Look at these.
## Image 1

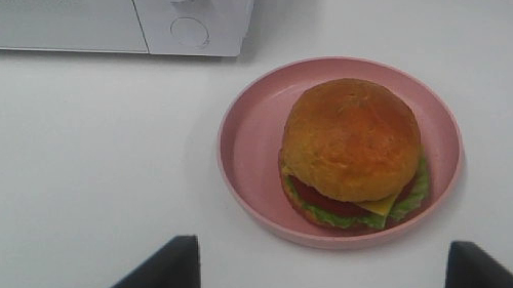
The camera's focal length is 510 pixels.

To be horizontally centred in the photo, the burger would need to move left.
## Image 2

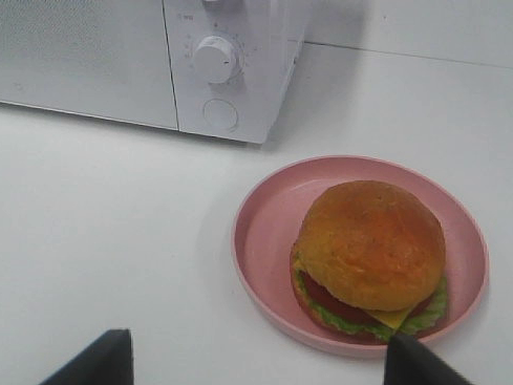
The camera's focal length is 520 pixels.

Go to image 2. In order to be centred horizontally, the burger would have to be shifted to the left.
